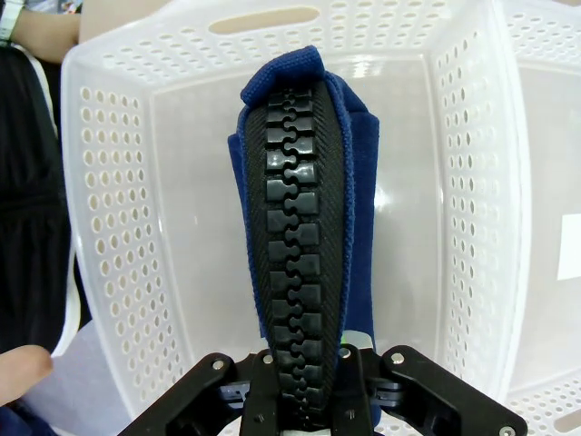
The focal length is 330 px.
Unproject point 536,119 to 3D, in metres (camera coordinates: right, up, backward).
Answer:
(0.166, 0.071, -0.172)

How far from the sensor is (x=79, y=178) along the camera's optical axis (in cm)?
14.0

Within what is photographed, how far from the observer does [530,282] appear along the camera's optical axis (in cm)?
19.1

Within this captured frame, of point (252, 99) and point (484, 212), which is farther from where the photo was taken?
point (484, 212)

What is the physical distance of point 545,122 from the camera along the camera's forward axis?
17.2 centimetres

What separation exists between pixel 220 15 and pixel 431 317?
0.718 feet

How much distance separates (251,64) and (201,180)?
79 millimetres

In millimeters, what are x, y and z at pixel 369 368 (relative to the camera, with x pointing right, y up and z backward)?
(25, -47, -99)

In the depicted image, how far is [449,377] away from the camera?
0.084 metres

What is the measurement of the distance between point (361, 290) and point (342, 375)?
0.060 meters

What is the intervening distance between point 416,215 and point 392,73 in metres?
0.090

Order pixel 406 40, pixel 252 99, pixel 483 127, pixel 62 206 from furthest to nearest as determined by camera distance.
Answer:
pixel 62 206 → pixel 406 40 → pixel 483 127 → pixel 252 99

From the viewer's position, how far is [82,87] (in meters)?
0.135

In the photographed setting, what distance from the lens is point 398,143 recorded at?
0.620 feet

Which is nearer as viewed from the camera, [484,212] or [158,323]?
[484,212]

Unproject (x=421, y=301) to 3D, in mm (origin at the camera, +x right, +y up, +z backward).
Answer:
(87, -52, -205)

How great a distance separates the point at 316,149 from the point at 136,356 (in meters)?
0.174

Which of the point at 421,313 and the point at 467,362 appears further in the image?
the point at 421,313

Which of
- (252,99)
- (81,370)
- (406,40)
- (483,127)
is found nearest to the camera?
(252,99)

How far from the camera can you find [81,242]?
142mm

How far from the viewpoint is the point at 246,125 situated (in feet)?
0.253

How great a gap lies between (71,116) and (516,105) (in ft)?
0.674

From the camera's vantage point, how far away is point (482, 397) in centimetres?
7.3
